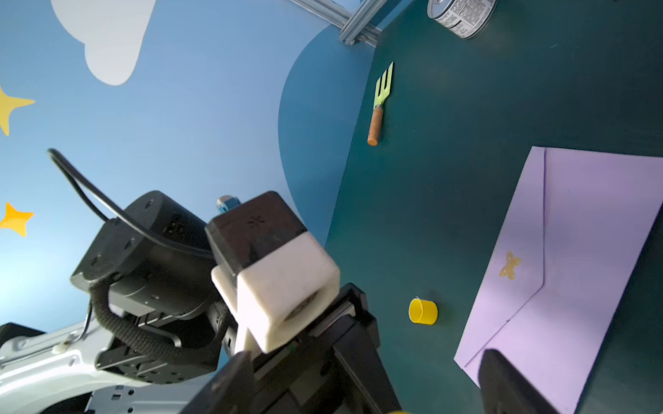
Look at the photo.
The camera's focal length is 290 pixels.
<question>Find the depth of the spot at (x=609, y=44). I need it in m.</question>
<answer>Looks like 0.225 metres.</answer>
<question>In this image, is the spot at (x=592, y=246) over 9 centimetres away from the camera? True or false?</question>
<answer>True</answer>
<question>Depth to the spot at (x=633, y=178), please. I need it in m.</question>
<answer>Roughly 0.191 metres from the viewpoint.</answer>
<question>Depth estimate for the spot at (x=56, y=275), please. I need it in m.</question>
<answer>Estimated at 0.639 metres.</answer>
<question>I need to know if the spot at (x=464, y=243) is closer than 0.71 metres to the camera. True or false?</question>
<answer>True</answer>
